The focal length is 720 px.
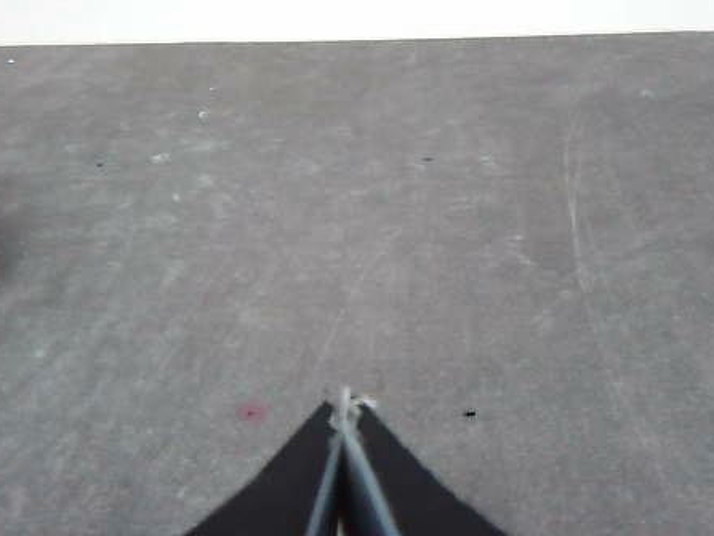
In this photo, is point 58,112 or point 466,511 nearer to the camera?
point 466,511

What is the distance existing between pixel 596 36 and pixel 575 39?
0.026 meters

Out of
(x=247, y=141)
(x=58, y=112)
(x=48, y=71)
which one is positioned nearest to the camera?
(x=247, y=141)

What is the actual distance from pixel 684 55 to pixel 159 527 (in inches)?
24.37

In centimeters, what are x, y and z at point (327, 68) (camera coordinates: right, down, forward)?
(-2.7, -18.0, 65.0)

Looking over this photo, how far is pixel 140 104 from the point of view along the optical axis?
1.892 ft

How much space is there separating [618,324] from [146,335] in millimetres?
218

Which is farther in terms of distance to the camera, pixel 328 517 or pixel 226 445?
pixel 226 445

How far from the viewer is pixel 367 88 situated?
1.979 ft

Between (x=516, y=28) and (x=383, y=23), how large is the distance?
0.131 metres

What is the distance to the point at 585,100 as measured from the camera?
1.881ft

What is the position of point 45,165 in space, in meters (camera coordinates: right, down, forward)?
(-0.208, -0.069, 0.484)

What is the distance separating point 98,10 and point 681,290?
597mm

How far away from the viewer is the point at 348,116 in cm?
55.2

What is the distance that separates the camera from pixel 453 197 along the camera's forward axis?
44.2 cm

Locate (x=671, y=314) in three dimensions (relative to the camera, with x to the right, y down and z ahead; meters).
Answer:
(0.147, 0.022, 0.341)

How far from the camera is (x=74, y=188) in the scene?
0.456 metres

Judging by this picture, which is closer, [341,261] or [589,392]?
[589,392]

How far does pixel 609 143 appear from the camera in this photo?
501 mm

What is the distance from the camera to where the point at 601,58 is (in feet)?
2.165

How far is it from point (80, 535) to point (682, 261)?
12.17 inches

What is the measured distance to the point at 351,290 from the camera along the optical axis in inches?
14.21

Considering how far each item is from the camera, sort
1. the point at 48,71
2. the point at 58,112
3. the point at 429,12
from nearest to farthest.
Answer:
the point at 58,112 < the point at 48,71 < the point at 429,12
